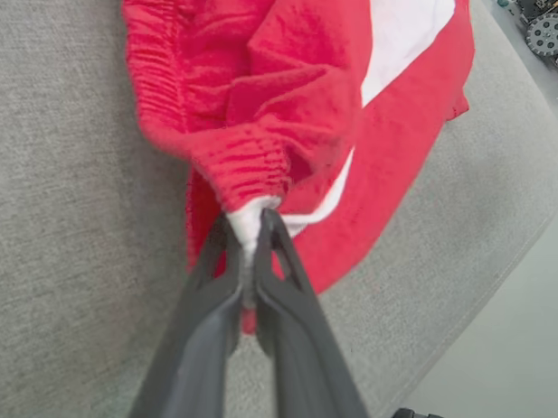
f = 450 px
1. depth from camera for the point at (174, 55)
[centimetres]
Somewhere near 15.8cm.
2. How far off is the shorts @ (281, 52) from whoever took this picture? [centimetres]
Close to 14.6cm.
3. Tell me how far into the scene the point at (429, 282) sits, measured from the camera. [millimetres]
That's 246mm.
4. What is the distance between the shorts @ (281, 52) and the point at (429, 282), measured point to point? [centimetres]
Just about 15.6cm.
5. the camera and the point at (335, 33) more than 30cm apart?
Nope
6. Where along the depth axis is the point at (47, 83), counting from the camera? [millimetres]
That's 132mm.
